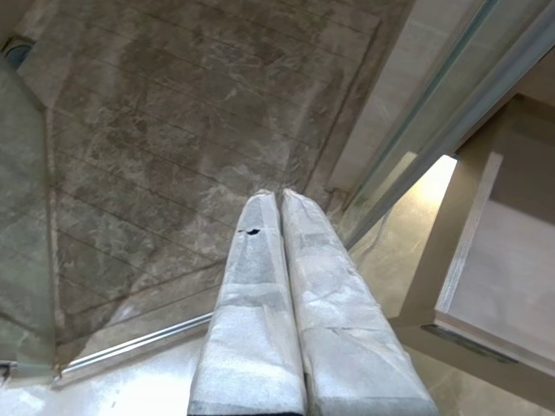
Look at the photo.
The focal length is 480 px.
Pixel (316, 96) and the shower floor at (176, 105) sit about 30cm from each other.
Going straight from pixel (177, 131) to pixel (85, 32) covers 31cm.
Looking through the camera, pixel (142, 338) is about 84cm away.
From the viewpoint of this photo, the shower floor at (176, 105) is 100cm away.
